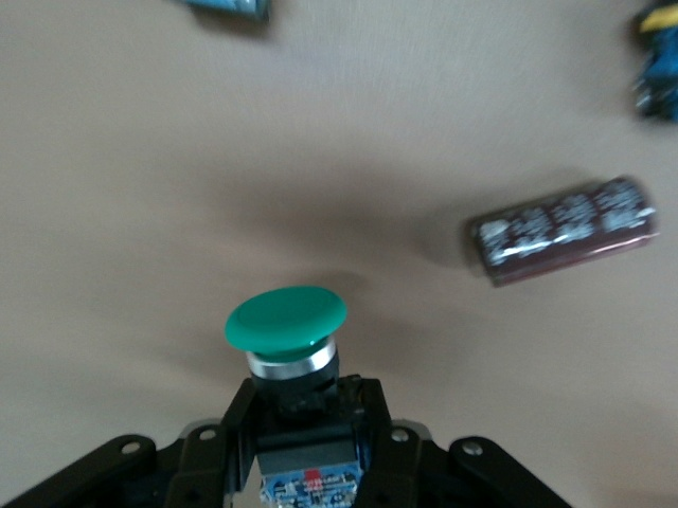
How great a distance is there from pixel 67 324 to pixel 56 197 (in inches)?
2.73

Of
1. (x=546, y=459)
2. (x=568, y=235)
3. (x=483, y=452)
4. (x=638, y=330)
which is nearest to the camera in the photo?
(x=483, y=452)

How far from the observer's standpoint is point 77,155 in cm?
18.5

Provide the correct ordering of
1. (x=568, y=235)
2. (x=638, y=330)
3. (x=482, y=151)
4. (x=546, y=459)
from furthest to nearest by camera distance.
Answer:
(x=546, y=459) → (x=638, y=330) → (x=482, y=151) → (x=568, y=235)

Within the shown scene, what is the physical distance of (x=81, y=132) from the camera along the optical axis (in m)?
0.182

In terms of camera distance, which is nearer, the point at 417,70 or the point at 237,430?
the point at 237,430

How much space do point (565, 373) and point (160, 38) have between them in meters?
0.242

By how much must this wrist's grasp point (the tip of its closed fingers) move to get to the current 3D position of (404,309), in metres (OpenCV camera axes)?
(0.041, -0.033, 0.036)

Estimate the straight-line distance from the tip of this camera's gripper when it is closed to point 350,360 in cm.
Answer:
5.0

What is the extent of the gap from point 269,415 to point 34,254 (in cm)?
15.7

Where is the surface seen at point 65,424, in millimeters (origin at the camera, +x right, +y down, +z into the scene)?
(-163, 100, 240)

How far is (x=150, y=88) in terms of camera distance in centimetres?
17.3

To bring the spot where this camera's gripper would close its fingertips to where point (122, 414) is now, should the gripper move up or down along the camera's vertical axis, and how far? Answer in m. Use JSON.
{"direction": "down", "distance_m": 0.032}

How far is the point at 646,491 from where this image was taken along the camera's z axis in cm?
22.9

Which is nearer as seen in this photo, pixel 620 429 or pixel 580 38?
pixel 580 38

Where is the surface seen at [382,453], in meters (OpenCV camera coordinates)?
(0.011, 0.053, 0.109)

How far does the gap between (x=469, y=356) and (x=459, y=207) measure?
0.077 meters

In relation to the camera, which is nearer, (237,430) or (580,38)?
(237,430)

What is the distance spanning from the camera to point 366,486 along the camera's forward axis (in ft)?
0.295

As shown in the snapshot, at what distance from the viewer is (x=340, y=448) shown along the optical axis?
0.425 ft

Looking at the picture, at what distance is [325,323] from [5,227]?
0.582ft

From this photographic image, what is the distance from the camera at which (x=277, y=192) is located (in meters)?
0.185

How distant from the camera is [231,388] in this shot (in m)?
0.223

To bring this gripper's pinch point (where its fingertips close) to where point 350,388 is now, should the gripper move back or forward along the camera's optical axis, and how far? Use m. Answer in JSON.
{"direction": "back", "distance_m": 0.019}

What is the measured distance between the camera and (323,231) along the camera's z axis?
0.189m

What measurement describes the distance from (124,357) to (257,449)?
130 mm

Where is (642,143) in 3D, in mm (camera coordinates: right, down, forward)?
(123, -46, 166)
